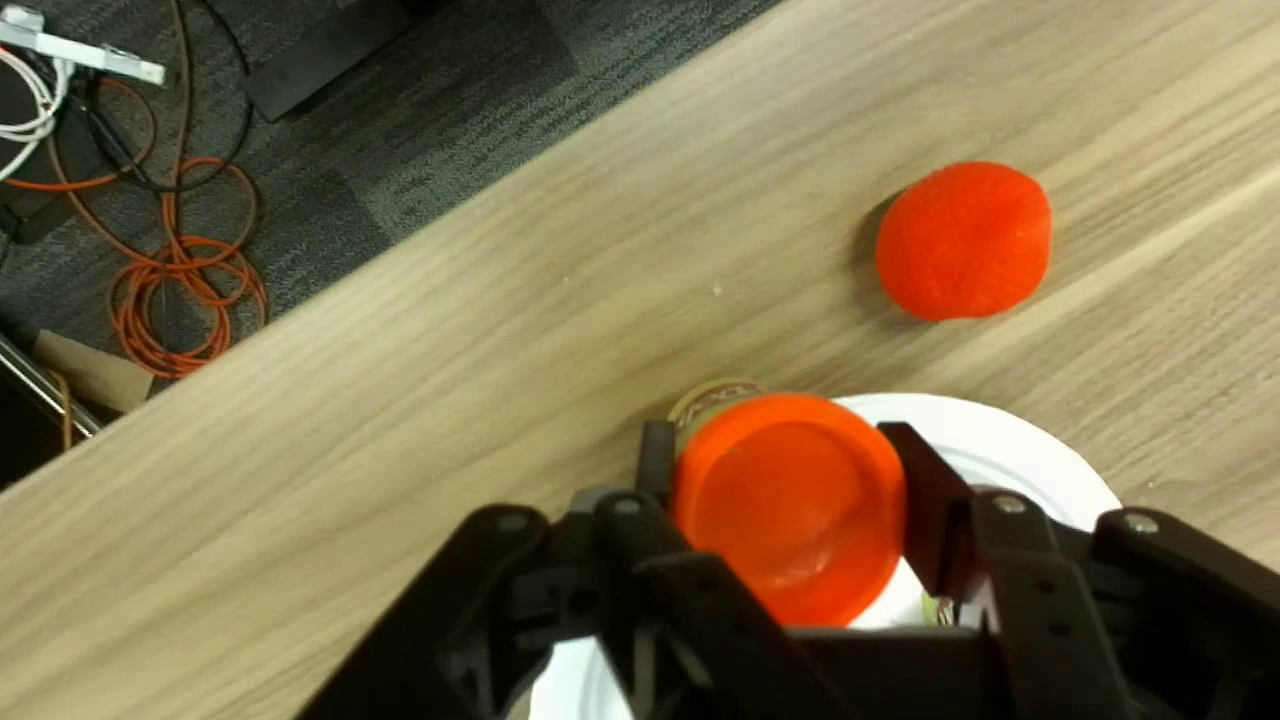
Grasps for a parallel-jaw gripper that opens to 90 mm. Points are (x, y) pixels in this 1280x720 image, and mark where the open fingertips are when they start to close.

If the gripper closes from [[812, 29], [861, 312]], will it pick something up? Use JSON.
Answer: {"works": false, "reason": "slips"}

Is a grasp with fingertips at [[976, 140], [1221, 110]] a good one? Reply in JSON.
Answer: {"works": false, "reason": "finger_hits_object"}

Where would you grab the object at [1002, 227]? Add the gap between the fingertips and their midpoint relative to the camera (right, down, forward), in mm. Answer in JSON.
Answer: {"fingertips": [[906, 349], [968, 118]], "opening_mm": 66, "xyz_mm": [84, -36, 210]}

